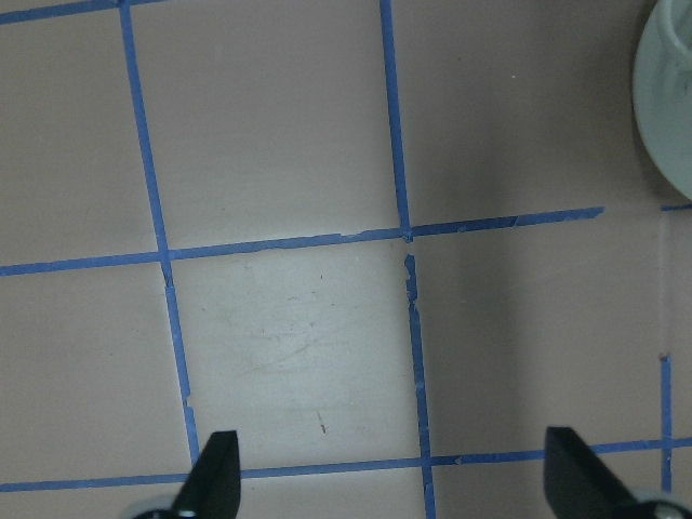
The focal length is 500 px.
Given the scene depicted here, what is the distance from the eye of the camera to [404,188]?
0.476m

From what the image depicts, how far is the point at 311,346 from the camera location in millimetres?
505

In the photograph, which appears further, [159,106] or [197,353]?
[197,353]

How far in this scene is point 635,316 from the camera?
1.587ft

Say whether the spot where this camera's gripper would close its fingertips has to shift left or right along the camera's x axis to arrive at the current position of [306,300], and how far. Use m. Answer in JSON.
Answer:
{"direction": "left", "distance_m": 0.056}

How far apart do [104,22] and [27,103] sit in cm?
10.9

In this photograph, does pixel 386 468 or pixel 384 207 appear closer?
pixel 384 207

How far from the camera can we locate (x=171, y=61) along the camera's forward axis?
0.467 m

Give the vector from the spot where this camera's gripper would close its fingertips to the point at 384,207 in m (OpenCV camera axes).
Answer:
(0.020, -0.108, 0.319)

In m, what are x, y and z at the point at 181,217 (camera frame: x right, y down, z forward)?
(-0.167, -0.040, 0.491)

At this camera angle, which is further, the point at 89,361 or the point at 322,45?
the point at 89,361

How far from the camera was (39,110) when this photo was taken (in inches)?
18.91

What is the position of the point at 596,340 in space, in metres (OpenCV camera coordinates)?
(0.240, 0.080, 0.489)

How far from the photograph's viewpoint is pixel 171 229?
49.3 centimetres

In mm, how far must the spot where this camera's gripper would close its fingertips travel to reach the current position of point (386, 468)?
397

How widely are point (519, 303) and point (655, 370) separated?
151mm

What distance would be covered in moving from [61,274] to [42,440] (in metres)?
0.187

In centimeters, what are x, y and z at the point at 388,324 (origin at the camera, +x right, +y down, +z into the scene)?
(3.8, 6.6, 49.7)

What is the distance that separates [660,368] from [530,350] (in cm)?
12.8

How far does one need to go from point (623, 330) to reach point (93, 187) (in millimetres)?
536

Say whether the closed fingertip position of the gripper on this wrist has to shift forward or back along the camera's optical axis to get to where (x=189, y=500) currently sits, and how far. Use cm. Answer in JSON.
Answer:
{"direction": "back", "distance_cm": 4.9}

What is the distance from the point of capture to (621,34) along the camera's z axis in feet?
1.458

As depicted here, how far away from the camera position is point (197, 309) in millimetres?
505

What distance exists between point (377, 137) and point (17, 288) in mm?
396

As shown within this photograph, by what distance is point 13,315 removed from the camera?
515 millimetres
